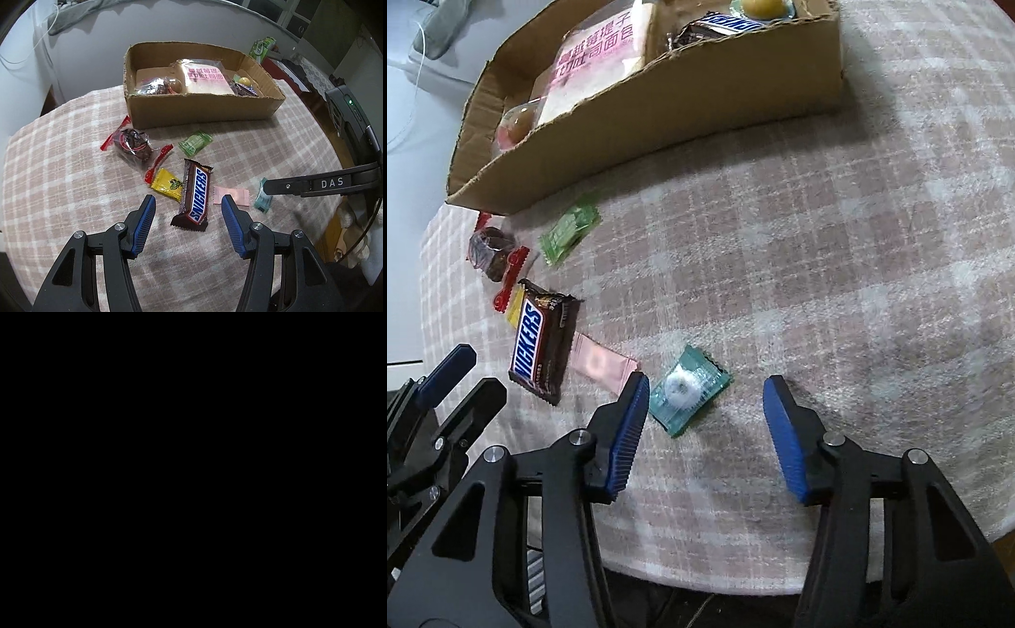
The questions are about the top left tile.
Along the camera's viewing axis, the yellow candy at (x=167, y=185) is 0.162 m out.
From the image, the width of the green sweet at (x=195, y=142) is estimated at 0.024 m.
